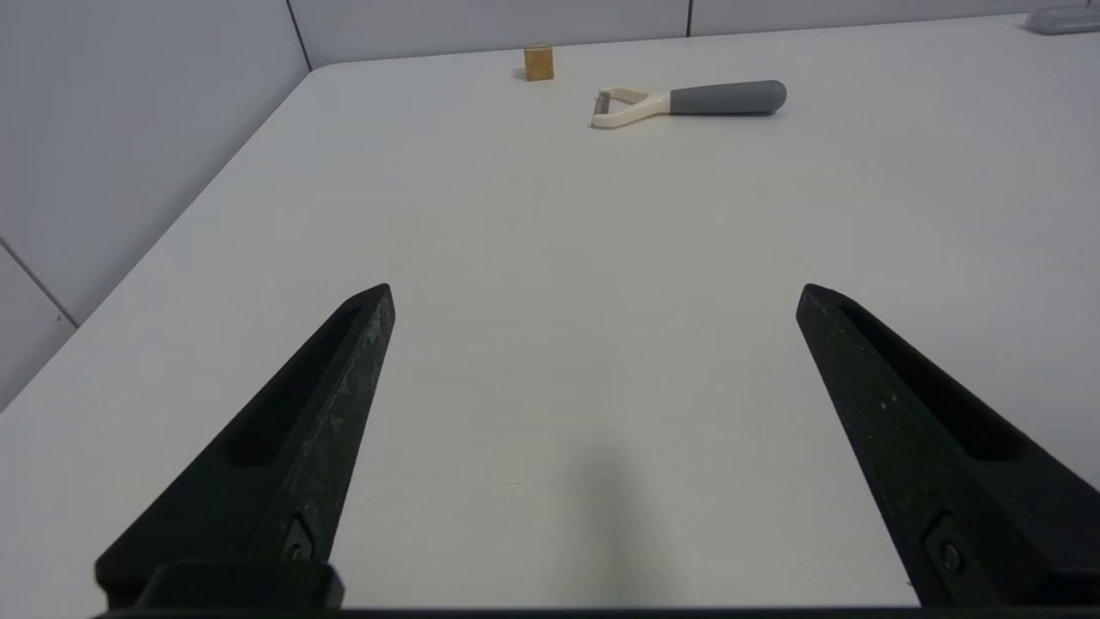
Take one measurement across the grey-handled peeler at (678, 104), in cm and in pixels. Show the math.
Actual span: about 13.9 cm
Endpoints: (596, 108), (785, 99)
Span in pixels = sqrt((785 - 596)^2 + (108 - 99)^2) = 189 px
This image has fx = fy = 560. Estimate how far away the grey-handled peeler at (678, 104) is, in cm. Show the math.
Distance = focal length * actual span / span in pixels = 560 * 13.9 / 189 = 41.2 cm
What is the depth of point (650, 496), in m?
0.189
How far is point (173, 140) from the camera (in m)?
0.387
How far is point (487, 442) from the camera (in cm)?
21.1
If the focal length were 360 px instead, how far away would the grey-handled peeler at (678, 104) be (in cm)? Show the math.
Distance = focal length * actual span / span in pixels = 360 * 13.9 / 189 = 26.5 cm
